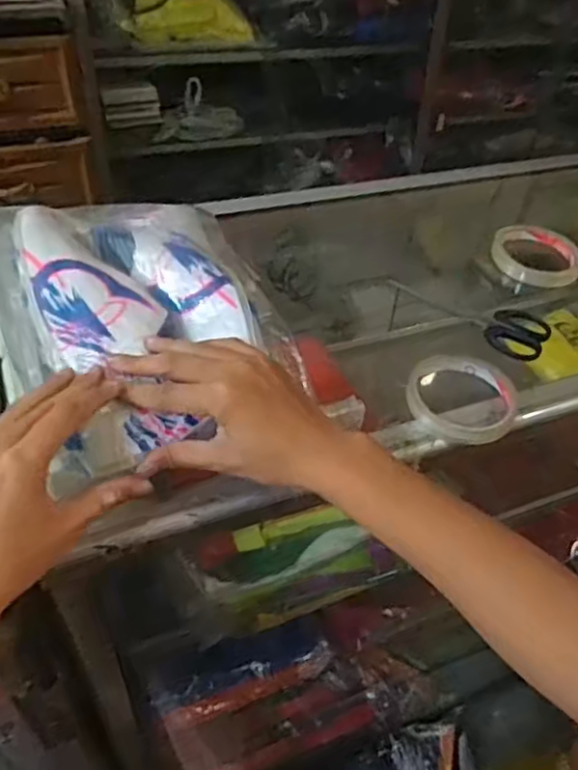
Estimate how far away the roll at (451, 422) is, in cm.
53.6
